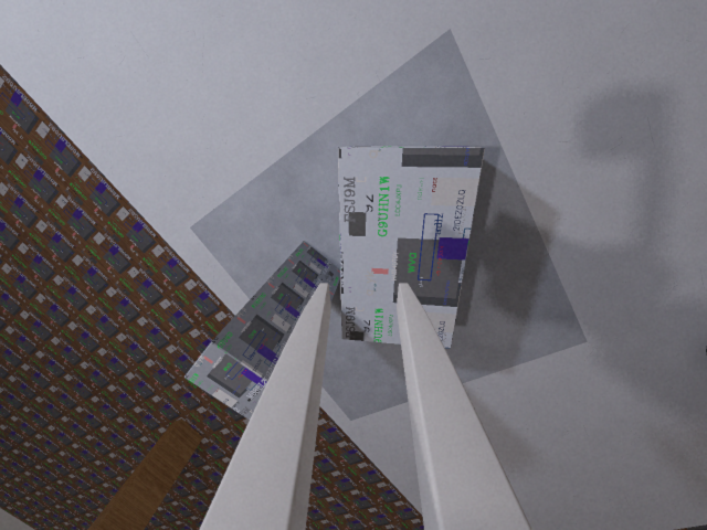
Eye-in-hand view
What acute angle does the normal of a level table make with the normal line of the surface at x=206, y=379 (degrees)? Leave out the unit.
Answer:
0
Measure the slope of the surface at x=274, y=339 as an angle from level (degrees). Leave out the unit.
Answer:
90
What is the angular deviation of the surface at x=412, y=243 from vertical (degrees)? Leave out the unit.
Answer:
90
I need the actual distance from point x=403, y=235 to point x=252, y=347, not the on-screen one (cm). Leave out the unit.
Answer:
17.7
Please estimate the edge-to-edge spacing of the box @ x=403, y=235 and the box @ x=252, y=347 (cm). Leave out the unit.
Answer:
1.2
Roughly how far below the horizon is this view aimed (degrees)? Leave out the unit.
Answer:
65
